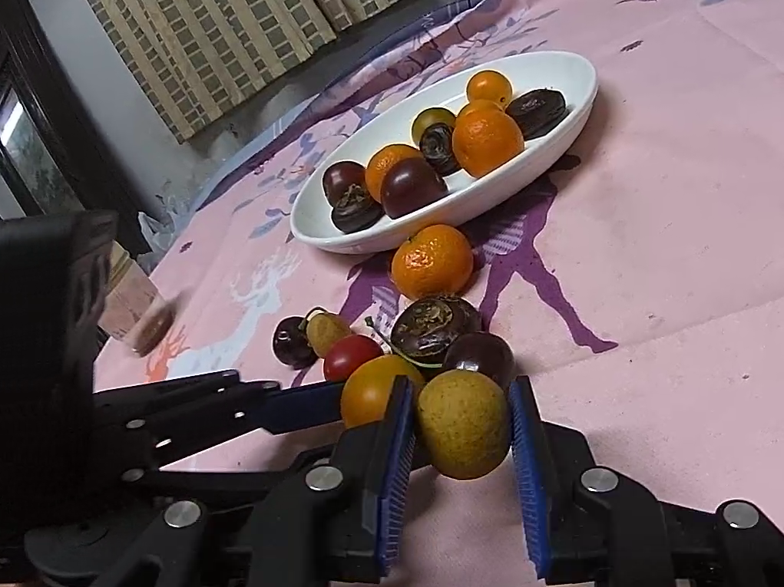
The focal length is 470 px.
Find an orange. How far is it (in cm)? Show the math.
Position in the image: (431, 262)
Opposite edges: (391, 267), (472, 254)
Span in the image = √((472 - 391)² + (267 - 254)²) = 82 px
Physical span ≈ 4.2 cm
Depth = focal length · physical span / span in the image = 470 · 4.2 / 82 = 24.1 cm
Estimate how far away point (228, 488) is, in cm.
10.9
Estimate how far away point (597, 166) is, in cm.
26.6
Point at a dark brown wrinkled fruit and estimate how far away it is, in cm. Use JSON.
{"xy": [538, 110], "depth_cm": 30.5}
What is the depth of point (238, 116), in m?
1.325
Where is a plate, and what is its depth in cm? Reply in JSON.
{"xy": [551, 68], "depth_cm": 36.2}
